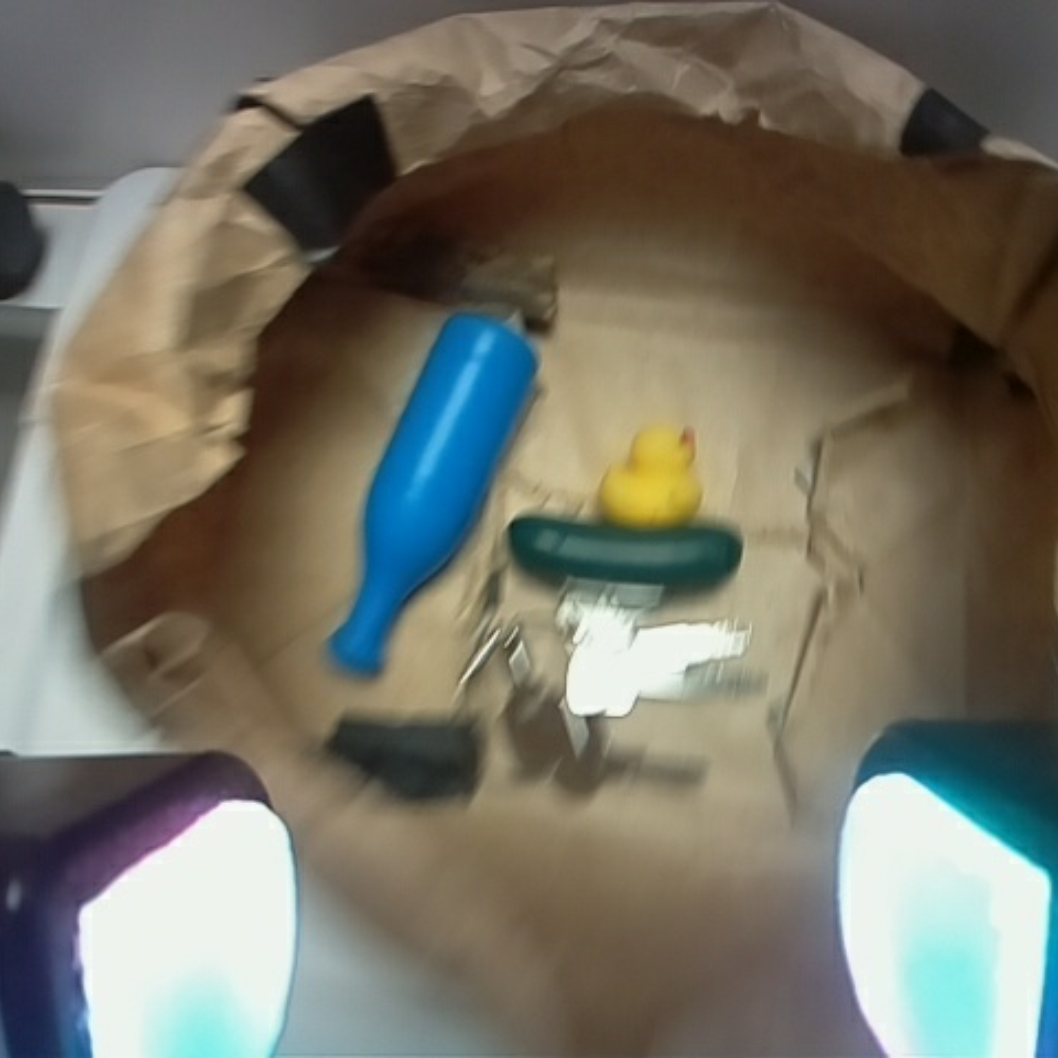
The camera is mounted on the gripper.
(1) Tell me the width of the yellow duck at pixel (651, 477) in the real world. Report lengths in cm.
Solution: 2.9 centimeters
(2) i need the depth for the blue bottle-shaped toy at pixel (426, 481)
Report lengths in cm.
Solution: 21.3 centimeters
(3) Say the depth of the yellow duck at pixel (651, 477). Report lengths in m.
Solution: 0.223 meters
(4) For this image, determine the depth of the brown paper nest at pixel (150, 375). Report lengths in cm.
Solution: 15.4 centimeters
